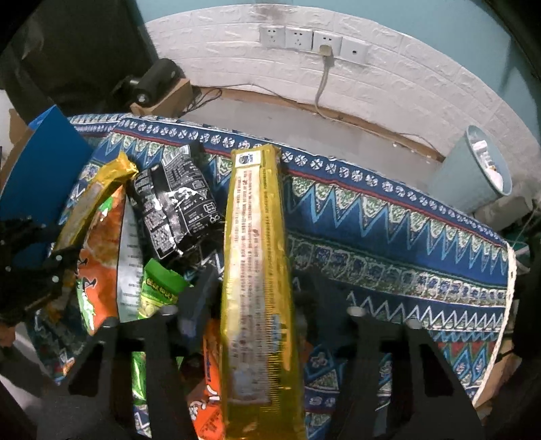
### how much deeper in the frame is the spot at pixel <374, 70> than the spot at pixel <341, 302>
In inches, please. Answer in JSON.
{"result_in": 14.2}

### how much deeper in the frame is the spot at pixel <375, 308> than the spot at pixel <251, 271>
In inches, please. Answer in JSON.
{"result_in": 2.3}

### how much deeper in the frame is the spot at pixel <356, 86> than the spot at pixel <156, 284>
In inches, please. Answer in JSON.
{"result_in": 15.7}

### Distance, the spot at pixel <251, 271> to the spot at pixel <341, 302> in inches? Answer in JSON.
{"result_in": 1.7}

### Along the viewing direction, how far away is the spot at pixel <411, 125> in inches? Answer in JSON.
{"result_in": 21.3}

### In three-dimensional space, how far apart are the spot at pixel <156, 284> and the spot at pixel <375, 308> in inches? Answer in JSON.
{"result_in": 6.9}

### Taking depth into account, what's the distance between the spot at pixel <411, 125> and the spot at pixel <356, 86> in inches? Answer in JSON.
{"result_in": 9.6}

